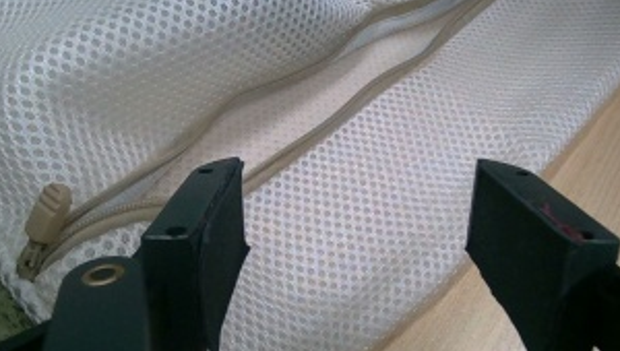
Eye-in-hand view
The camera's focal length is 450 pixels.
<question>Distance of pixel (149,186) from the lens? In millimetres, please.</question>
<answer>It's 165mm away.</answer>
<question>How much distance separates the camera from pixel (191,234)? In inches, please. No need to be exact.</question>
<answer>About 3in from the camera.</answer>
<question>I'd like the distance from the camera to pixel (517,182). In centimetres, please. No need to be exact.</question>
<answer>It's roughly 9cm from the lens.</answer>
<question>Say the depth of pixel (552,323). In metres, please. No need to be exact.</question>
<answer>Approximately 0.07m.</answer>
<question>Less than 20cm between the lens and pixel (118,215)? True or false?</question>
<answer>true</answer>
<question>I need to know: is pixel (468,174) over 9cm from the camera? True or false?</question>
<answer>true</answer>
